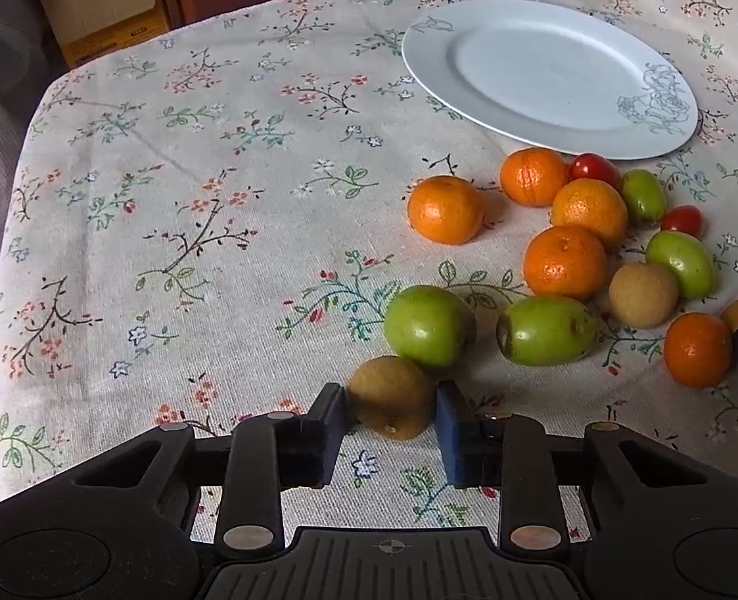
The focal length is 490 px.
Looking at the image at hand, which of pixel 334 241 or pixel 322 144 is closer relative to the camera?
pixel 334 241

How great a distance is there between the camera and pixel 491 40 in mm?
312

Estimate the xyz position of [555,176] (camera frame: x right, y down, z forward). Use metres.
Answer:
(0.084, -0.055, 0.205)

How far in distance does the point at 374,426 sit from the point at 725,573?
11.7 cm

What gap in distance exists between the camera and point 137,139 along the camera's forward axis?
27.0 cm

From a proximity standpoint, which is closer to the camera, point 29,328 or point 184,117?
point 29,328

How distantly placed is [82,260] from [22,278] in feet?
0.12

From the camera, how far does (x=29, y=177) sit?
25.4 centimetres

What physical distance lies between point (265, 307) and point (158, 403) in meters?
0.06

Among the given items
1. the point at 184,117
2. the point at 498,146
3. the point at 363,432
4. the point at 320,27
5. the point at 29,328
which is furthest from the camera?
the point at 320,27

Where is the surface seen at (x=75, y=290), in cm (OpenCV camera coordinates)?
(-14.0, -0.3, 20.4)

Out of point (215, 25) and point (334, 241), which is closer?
point (334, 241)

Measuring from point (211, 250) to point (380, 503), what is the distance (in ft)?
0.44

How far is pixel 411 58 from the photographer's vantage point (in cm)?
28.0

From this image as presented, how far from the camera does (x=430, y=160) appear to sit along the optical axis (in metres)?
0.24

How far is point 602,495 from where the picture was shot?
76 millimetres

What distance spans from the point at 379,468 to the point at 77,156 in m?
0.26

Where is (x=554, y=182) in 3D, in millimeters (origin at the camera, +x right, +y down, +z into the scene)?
(83, -53, 205)

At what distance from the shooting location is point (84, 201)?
240 millimetres

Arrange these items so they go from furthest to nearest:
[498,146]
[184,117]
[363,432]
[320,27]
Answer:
1. [320,27]
2. [184,117]
3. [498,146]
4. [363,432]

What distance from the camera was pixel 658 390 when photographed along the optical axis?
164mm

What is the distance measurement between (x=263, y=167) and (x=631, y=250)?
19.1cm

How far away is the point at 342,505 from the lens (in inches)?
5.96
